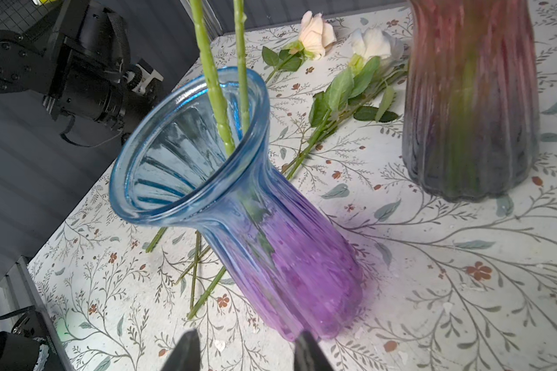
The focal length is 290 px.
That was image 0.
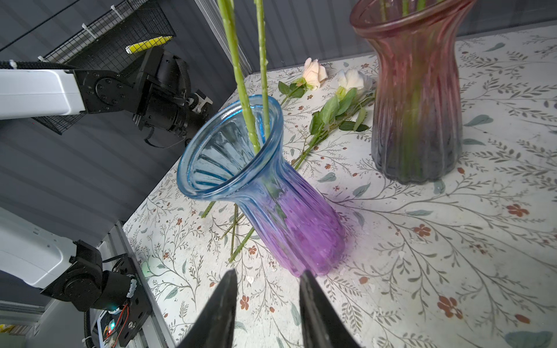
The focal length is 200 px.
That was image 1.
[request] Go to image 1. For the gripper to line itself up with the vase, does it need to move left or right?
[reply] Right
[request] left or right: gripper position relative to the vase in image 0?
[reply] Left
